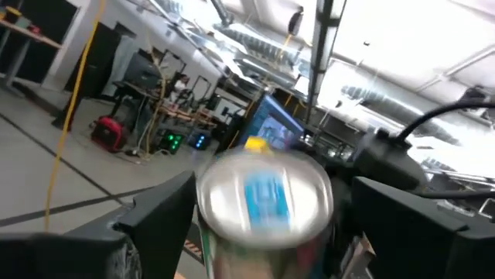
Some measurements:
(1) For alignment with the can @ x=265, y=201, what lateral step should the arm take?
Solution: left 0.4cm
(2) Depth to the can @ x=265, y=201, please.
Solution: 10.1cm
